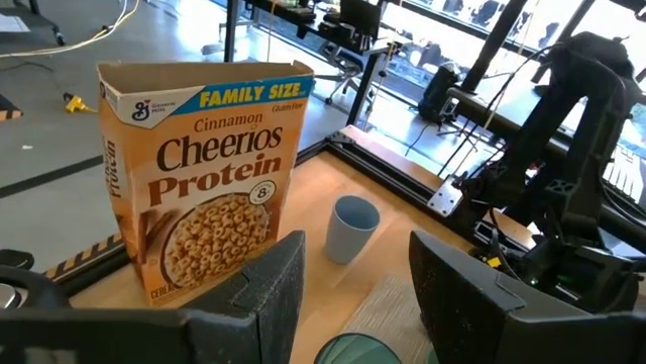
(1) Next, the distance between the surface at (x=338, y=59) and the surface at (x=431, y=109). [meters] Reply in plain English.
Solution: Going straight from the surface at (x=338, y=59) to the surface at (x=431, y=109) covers 1.09 m.
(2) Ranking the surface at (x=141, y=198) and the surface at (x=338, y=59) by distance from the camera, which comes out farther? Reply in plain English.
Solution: Between the surface at (x=141, y=198) and the surface at (x=338, y=59), the more distant from the lens is the surface at (x=338, y=59).
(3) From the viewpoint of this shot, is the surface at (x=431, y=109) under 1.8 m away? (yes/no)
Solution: no
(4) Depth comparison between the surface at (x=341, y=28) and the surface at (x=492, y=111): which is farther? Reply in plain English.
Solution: In terms of distance to the camera, between the surface at (x=341, y=28) and the surface at (x=492, y=111) the larger belongs to the surface at (x=341, y=28).
